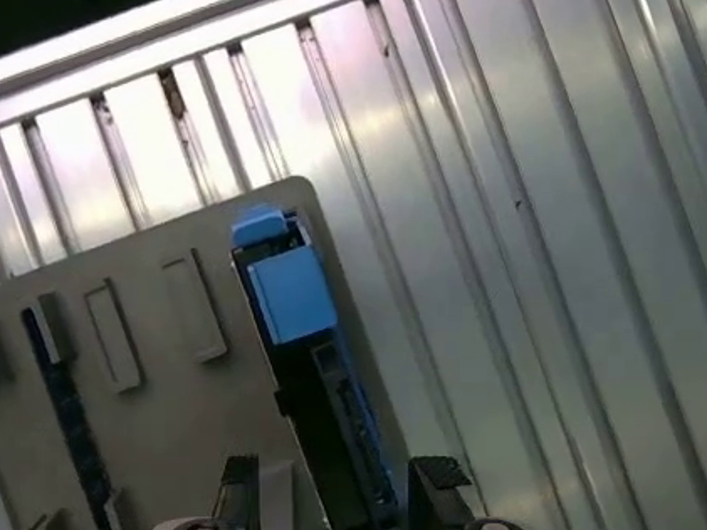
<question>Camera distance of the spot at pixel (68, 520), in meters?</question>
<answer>about 0.349 m</answer>
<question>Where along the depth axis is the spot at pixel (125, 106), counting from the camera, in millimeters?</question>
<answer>about 351 mm</answer>
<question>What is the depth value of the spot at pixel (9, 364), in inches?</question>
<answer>about 13.5 in</answer>
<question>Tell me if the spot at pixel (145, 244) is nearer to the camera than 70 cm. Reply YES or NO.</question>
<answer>YES</answer>
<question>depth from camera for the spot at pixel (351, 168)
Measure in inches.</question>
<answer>about 14.5 in</answer>
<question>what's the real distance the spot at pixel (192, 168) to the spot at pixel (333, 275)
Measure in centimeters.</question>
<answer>about 9.7 cm</answer>
